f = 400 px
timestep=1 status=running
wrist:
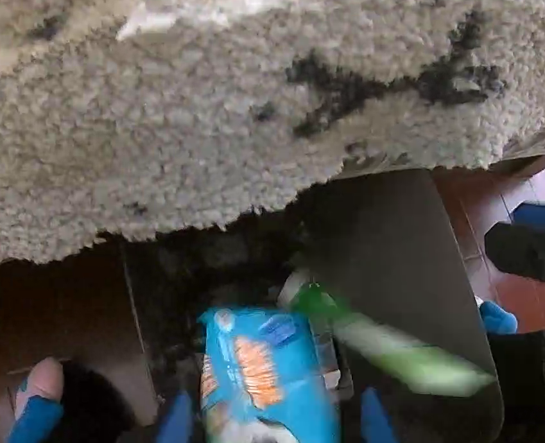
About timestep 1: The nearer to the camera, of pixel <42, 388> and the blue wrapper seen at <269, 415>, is the blue wrapper seen at <269, 415>.
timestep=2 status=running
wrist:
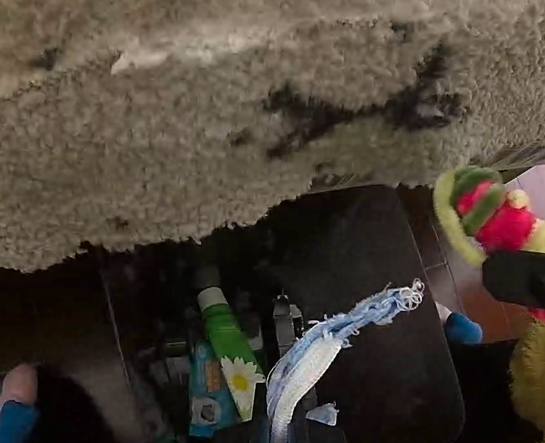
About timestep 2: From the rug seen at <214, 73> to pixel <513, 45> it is 12 cm.
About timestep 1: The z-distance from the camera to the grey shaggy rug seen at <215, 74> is 10 cm.
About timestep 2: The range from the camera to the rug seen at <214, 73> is 10 cm.
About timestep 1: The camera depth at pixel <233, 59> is 10 cm.
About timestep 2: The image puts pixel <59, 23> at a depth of 7 cm.
